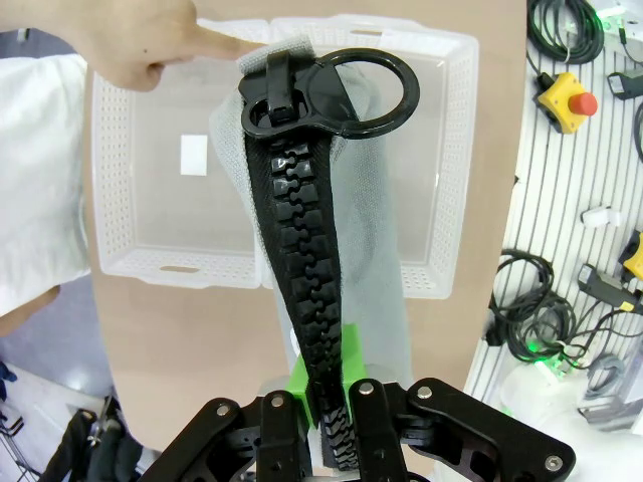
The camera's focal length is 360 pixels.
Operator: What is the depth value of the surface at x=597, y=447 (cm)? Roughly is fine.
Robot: ~36 cm
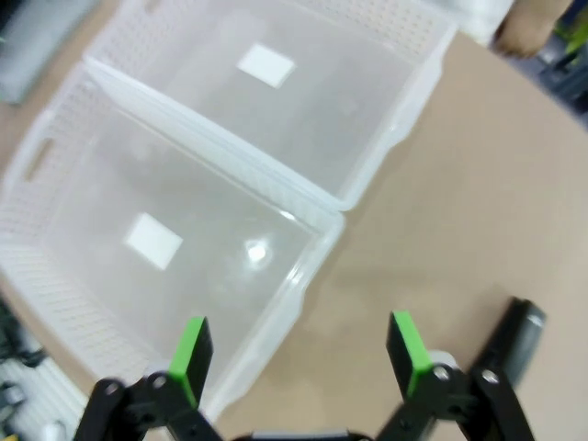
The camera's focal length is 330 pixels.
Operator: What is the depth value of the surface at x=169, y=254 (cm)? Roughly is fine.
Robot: ~29 cm
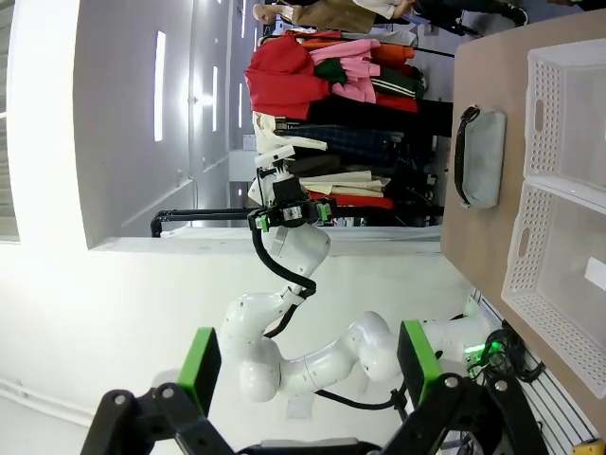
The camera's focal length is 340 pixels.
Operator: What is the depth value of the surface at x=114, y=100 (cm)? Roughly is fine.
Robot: ~208 cm
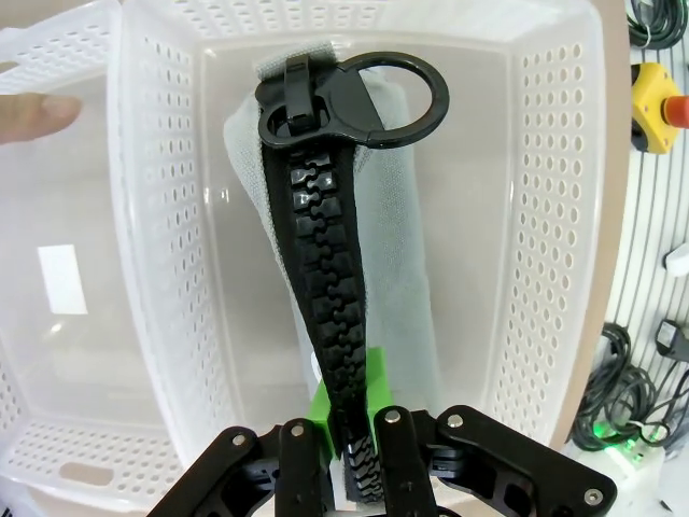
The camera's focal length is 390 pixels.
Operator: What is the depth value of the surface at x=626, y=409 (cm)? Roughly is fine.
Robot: ~44 cm
